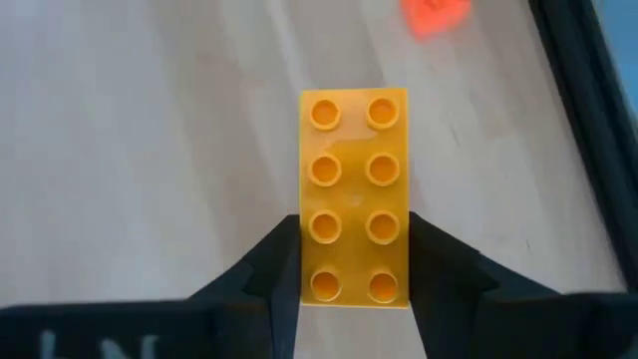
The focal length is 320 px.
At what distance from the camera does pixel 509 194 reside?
0.202 m

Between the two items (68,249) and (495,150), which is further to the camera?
(68,249)

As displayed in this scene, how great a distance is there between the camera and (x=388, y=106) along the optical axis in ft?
0.313

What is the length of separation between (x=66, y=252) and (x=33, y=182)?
0.057 m

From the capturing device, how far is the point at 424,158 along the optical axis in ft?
0.681

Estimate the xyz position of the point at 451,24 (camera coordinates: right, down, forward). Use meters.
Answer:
(0.084, -0.098, 0.202)

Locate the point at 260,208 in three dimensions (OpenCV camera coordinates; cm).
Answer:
(-3.9, 2.0, 22.0)

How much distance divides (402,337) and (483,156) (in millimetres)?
129

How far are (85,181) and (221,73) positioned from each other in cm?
12.7

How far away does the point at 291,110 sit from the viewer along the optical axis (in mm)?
216

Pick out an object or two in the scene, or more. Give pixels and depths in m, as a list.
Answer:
- yellow eight-stud brick (354, 200): 0.095 m

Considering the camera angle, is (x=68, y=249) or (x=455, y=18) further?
(x=68, y=249)

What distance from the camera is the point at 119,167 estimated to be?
0.229 m

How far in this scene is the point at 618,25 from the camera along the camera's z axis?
18.1cm

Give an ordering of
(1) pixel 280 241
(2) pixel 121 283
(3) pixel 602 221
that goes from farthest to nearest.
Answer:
(2) pixel 121 283
(3) pixel 602 221
(1) pixel 280 241

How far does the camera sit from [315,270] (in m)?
0.095

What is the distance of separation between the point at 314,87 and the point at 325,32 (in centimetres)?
3.7

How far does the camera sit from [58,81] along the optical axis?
231mm
